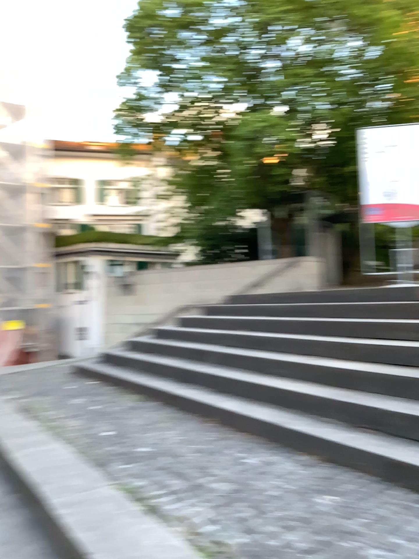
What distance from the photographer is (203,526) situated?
2.01m

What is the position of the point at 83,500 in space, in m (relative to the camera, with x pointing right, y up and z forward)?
(-0.63, -1.13, 2.34)

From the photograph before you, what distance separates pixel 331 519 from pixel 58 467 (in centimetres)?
169

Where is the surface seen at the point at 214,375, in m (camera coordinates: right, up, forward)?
(0.05, -1.03, 4.70)

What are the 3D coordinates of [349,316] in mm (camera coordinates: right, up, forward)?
(1448, -445, 4816)

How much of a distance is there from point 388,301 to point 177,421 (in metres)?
2.50

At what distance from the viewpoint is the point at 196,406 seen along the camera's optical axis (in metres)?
4.16

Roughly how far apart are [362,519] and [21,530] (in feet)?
5.39

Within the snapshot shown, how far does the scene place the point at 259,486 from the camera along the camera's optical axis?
7.84 feet

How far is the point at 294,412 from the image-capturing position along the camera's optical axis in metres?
3.38

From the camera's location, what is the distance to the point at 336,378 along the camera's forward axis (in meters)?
3.65

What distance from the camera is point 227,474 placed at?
2580 millimetres

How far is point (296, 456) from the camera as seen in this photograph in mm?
2822

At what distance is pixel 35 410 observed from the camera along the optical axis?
4332mm

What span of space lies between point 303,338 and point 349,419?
1.73 metres

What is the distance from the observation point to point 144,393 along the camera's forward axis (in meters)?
4.86
